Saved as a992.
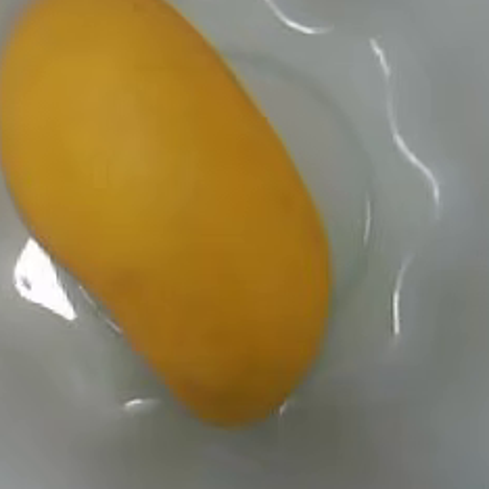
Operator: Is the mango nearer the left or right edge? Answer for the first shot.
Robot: left
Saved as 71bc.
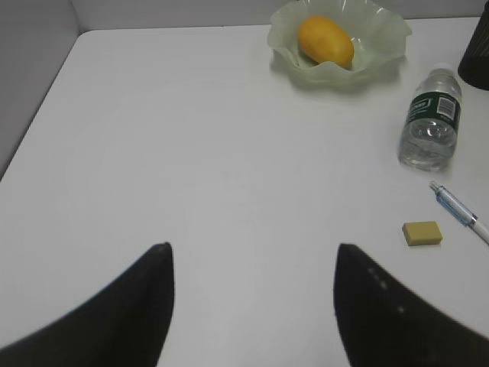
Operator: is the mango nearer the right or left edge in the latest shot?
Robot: right
